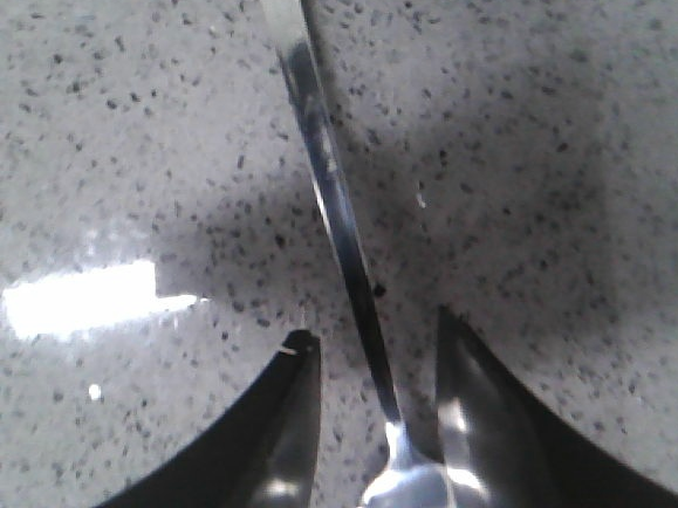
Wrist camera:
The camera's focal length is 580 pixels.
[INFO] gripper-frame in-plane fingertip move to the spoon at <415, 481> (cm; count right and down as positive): 0.8, 4.6
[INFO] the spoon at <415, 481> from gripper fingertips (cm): 5.1
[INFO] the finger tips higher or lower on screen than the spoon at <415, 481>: higher
